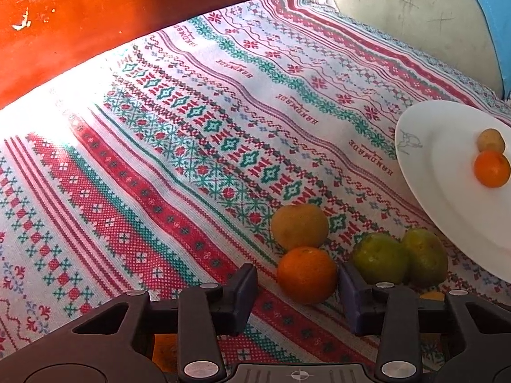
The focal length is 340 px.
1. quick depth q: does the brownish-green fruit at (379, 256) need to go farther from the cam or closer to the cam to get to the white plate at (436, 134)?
Farther.
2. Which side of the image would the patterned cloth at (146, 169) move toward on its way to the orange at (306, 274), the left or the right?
Right.
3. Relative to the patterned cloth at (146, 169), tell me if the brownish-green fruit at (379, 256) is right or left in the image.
Right.
